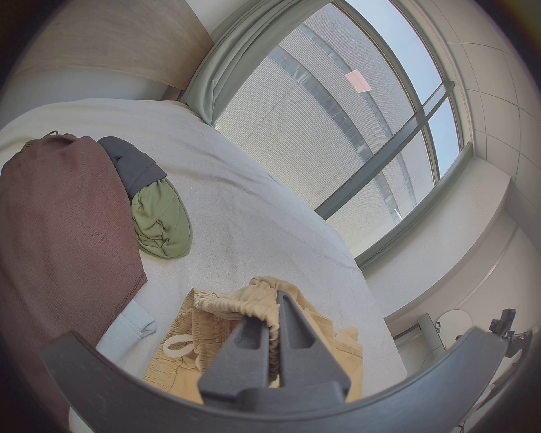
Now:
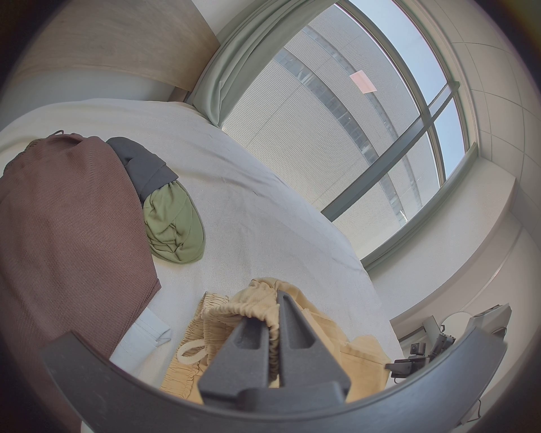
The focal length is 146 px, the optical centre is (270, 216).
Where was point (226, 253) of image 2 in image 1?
[213, 249]
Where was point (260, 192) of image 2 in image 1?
[251, 190]
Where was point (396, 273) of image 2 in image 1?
[390, 271]
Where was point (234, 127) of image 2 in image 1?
[228, 126]
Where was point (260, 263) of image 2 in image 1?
[248, 259]
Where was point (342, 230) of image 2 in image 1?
[335, 228]
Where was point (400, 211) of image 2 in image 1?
[395, 210]
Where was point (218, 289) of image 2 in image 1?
[204, 284]
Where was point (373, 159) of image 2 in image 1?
[367, 158]
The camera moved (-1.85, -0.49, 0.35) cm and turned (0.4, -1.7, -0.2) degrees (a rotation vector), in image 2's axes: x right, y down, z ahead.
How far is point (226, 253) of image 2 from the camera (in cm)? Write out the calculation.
In image 1: (213, 249)
Lens distortion: small
Without the rotation = (213, 249) rotated by (-0.4, 1.7, 0.2) degrees = (218, 250)
Disparity in x = 218 − 226 = -8 px, too small to triangulate
Estimated depth ≈ 26.6 cm
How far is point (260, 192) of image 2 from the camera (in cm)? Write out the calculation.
In image 1: (251, 190)
Lens distortion: small
Without the rotation = (251, 190) rotated by (-0.4, 1.7, 0.2) degrees = (255, 191)
Disparity in x = 255 − 260 = -5 px, too small to triangulate
Estimated depth ≈ 59.5 cm
